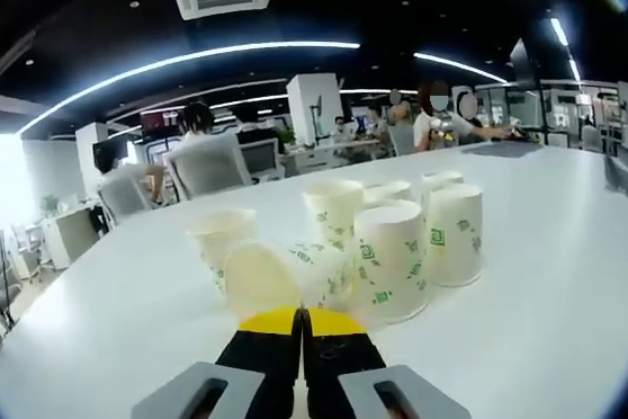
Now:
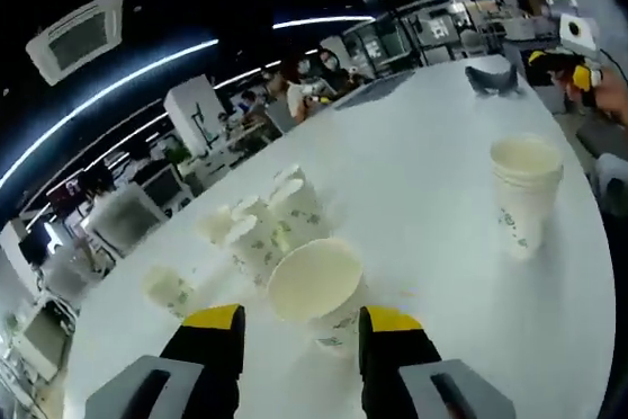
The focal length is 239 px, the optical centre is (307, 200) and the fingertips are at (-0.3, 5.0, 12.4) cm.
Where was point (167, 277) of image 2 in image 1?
[239, 230]
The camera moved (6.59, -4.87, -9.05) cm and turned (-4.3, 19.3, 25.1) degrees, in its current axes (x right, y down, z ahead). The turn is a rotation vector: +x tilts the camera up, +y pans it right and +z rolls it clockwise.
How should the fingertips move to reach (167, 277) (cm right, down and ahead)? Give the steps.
In image 1: (239, 230)
Lens distortion: too large to triangulate
Depth ≈ 26.2 cm
Right of the camera ≈ -18.3 cm
Down from the camera ≈ 10.1 cm
From the fingertips = (right, down, depth) − fingertips = (-18.3, 10.1, 26.2) − (-0.3, 5.0, 12.4) = (-18.0, 5.1, 13.8) cm
Is that point where the fingertips would close? no
